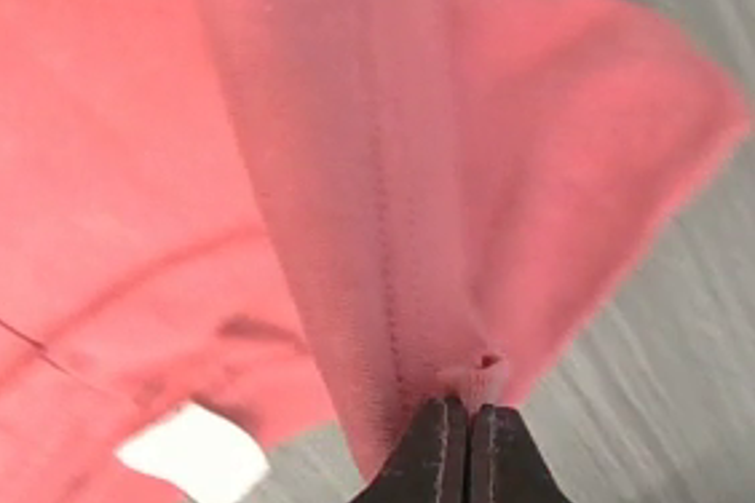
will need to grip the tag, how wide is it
3 cm
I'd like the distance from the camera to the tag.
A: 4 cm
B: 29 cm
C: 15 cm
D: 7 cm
B
